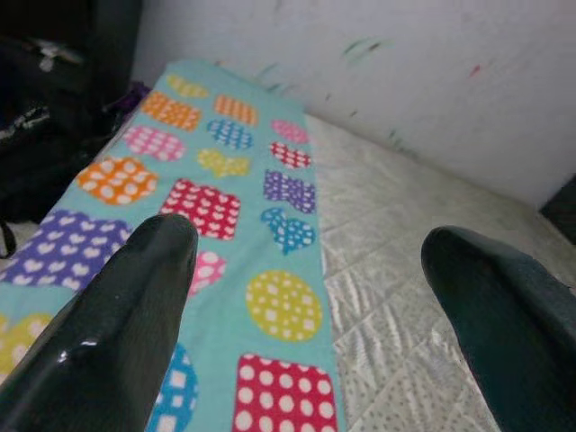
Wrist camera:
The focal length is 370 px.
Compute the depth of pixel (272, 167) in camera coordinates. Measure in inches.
roughly 36.6 in
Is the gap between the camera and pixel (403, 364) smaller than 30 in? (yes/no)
yes
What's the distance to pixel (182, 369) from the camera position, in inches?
roughly 17.3 in
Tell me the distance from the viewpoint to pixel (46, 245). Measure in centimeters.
roughly 48.6 cm
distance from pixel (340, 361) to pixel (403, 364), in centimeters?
roughly 12.9 cm
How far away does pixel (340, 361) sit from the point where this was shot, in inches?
roughly 22.1 in
